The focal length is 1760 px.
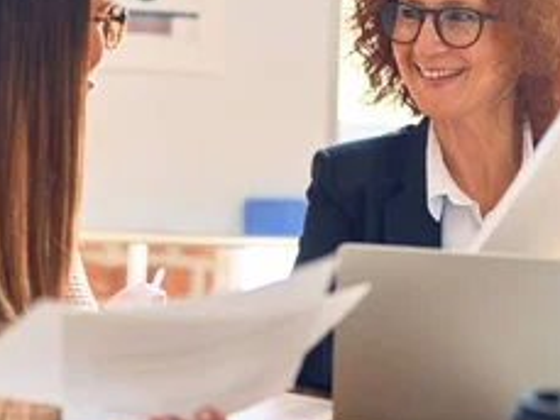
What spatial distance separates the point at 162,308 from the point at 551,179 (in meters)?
0.48

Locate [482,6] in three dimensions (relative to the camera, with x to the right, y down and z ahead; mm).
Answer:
(263, -265, 2281)

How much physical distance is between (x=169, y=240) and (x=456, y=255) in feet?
5.24

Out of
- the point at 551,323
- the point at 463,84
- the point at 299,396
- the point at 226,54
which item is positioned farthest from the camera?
the point at 226,54

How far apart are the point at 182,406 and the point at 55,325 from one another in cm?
19

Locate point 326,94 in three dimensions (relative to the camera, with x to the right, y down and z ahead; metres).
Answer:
(0.08, -0.20, 3.08)

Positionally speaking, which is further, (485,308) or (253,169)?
(253,169)

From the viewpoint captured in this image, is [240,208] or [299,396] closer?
[299,396]

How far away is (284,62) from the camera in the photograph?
307 centimetres

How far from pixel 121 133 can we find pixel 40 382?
5.69ft

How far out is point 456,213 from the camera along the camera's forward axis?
222 centimetres

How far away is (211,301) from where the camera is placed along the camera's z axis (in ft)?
4.57

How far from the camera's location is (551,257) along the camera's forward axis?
1656 millimetres

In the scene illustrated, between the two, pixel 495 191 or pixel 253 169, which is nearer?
pixel 495 191

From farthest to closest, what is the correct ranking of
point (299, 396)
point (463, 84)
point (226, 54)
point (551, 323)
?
point (226, 54), point (463, 84), point (299, 396), point (551, 323)

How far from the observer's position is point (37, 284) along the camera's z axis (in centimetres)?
180

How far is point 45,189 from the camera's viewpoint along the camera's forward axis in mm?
1782

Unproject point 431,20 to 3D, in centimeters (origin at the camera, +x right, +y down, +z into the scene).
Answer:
(19, -24, 226)

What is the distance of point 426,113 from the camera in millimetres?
2275

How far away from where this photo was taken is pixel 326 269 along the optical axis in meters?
1.38

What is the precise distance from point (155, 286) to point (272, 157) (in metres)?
1.24

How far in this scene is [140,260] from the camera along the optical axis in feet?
11.2

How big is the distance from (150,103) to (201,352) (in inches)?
66.9
